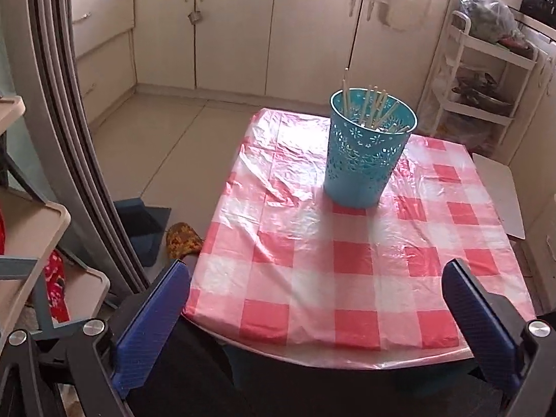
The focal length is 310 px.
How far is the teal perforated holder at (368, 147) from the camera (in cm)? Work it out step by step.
True size ≈ 10.8 cm
Edges: (328, 145), (402, 151)
Size in pixels = √((402 - 328)² + (151 - 145)²) = 74 px
Depth = focal length × true size / size in pixels = 310 × 10.8 / 74 = 45.2 cm
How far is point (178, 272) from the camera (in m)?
0.103
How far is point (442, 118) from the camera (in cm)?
123.1
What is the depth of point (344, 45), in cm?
128.4
